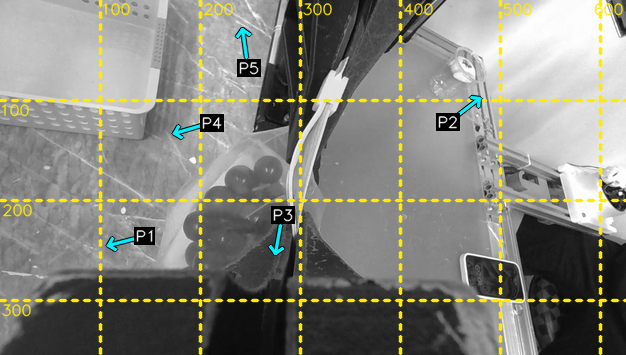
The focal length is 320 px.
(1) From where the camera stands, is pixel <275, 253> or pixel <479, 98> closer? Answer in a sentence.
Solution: Between pixel <275, 253> and pixel <479, 98>, the one closer to the camera is pixel <275, 253>.
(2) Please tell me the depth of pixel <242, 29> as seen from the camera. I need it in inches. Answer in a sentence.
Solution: In camera coordinates, pixel <242, 29> has a depth of 22.2in.
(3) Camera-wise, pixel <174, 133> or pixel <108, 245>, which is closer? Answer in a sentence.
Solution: In the depth comparison of pixel <174, 133> and pixel <108, 245>, the closer one is pixel <108, 245>.
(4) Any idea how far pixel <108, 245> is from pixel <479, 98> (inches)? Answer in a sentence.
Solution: distance from pixel <108, 245> to pixel <479, 98> is roughly 33.6in
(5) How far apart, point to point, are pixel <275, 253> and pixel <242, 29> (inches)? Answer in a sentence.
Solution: The direct distance between pixel <275, 253> and pixel <242, 29> works out to 22.1in.
